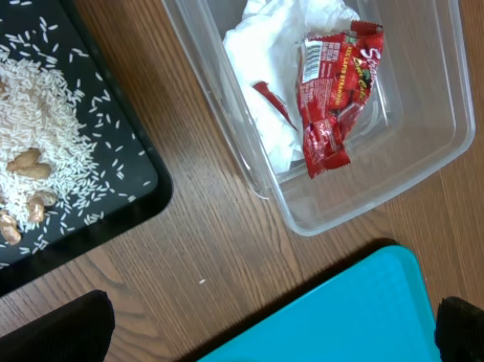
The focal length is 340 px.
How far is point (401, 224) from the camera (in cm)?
42.0
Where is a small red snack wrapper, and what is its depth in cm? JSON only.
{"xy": [341, 57], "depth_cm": 26.7}
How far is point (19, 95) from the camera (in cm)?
24.6
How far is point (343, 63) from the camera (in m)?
0.271
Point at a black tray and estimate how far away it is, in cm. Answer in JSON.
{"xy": [3, 267], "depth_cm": 27.4}
